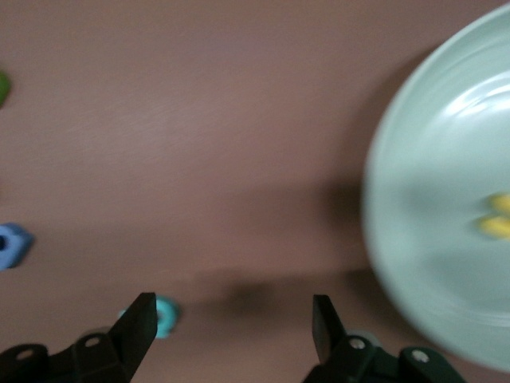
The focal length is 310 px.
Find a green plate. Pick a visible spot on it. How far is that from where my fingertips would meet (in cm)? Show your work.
Where the fingertips would meet: pixel (236, 305), depth ≈ 16.4 cm
Green plate: pixel (440, 155), depth ≈ 17.7 cm
Forward = object depth − fingertip depth = 17.7 − 16.4 = 1.3 cm
Right of the fingertips ≈ 11.7 cm
Down from the fingertips ≈ -8.1 cm
Straight-line distance = √(forward² + right² + down²) = √(1.3² + 11.7² + (-8.1)²) = 14.3 cm
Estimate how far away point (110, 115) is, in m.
0.195
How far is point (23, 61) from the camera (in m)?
0.195
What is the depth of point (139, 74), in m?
0.191
